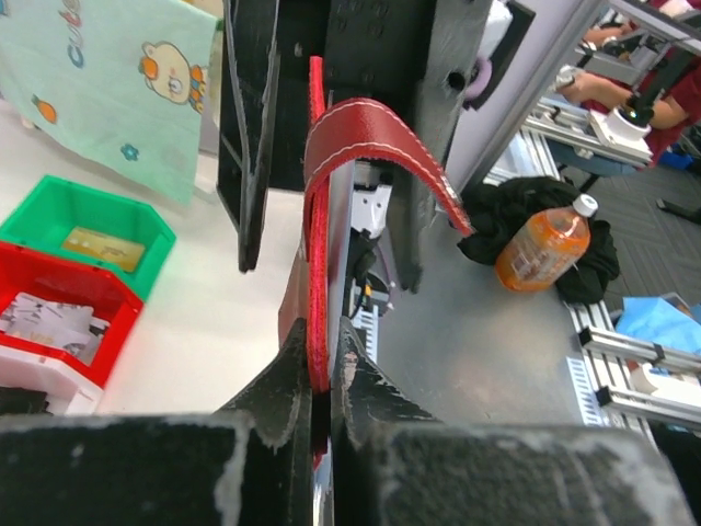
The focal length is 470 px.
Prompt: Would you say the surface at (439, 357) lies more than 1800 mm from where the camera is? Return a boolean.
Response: false

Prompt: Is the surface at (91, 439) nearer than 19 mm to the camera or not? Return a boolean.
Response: false

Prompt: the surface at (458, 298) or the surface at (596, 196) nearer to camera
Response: the surface at (458, 298)

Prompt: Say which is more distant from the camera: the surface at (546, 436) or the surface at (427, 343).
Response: the surface at (427, 343)

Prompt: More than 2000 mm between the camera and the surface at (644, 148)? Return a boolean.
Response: false

